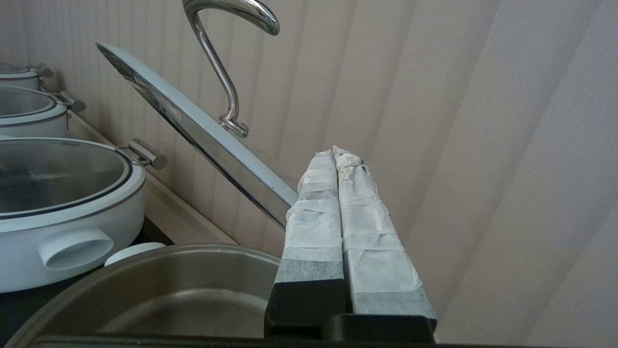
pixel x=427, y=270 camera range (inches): 12.7
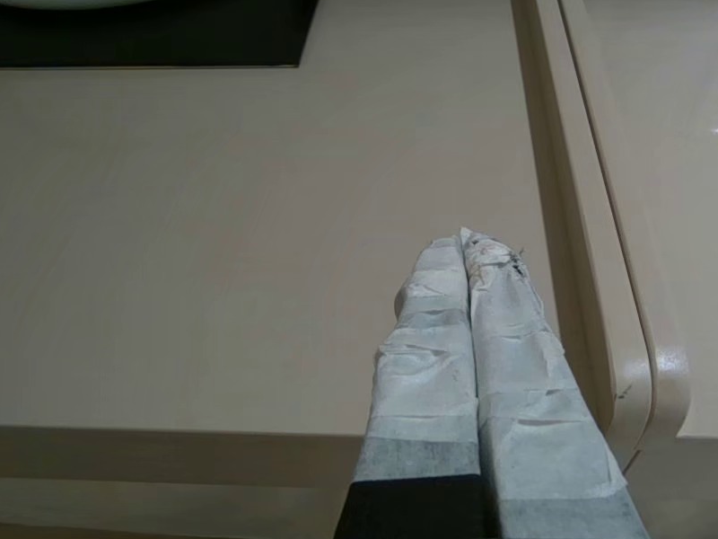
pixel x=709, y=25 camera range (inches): 14.3
